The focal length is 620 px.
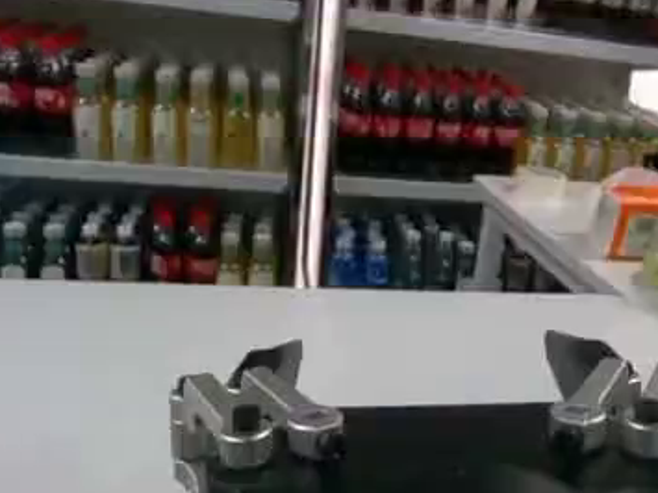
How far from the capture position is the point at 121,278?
1.387 m

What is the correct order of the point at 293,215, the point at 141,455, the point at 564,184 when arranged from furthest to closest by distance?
the point at 293,215
the point at 564,184
the point at 141,455

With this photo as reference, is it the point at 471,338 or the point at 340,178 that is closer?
the point at 471,338

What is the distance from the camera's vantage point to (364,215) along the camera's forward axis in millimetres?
1577

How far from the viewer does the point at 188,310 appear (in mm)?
577

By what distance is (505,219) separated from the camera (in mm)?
1121

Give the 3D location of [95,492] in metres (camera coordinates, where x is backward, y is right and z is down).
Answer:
(-0.366, -0.128, 0.136)

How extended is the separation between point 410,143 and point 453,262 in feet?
0.999

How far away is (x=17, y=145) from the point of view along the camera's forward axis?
4.289 feet

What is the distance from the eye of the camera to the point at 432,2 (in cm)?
129.8

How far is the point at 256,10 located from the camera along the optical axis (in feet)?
4.103

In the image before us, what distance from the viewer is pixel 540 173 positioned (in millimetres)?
1126

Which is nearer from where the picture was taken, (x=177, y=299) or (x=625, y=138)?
(x=177, y=299)

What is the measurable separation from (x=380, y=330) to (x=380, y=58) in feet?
3.783

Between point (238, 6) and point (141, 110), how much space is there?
0.954 feet

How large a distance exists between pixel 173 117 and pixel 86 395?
946mm

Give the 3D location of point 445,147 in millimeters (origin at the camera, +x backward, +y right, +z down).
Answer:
(-1381, 270, -228)

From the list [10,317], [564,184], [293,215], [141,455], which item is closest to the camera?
[141,455]

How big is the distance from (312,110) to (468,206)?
58.7 centimetres

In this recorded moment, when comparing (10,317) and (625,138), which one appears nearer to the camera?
(10,317)

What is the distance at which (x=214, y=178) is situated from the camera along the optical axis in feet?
4.322

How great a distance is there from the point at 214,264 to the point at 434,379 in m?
0.967

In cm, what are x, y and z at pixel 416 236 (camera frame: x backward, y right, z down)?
(-142.8, 20.7, -2.5)
